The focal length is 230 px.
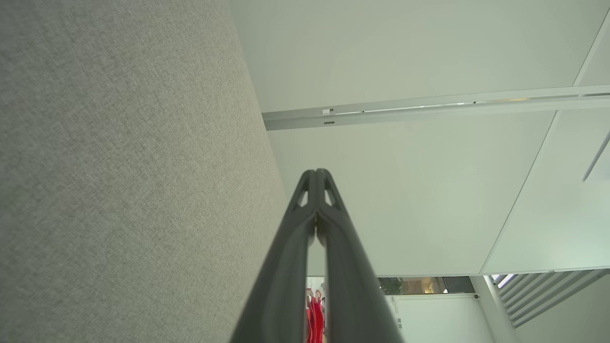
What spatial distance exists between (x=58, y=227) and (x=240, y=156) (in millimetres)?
216

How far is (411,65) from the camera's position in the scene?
2.046 ft

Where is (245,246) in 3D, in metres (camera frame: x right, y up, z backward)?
(-0.084, -0.117, -0.328)

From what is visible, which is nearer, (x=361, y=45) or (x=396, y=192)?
(x=361, y=45)

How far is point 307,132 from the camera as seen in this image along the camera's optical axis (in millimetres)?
788

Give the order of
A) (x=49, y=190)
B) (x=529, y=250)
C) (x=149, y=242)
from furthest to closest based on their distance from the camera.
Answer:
(x=529, y=250) > (x=149, y=242) > (x=49, y=190)

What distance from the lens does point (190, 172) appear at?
0.726 feet

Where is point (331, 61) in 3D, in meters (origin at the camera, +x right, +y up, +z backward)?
(0.075, 0.292, -0.657)

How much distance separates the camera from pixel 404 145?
761 mm

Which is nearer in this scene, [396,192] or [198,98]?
[198,98]

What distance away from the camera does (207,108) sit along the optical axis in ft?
0.829

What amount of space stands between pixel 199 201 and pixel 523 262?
1416 mm

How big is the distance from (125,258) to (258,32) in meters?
0.640

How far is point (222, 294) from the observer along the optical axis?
0.885 feet

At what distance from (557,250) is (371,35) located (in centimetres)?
121.8

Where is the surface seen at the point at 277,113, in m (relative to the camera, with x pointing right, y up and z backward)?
(-0.090, 0.166, -0.764)

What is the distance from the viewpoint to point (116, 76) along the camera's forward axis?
0.496 feet

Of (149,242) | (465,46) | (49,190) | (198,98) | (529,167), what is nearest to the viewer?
(49,190)

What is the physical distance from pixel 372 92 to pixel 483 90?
11.84 inches

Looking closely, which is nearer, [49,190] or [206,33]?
[49,190]

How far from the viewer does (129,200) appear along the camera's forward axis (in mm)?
161

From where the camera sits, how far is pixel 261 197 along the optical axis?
1.323ft

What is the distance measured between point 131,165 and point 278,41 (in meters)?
0.594
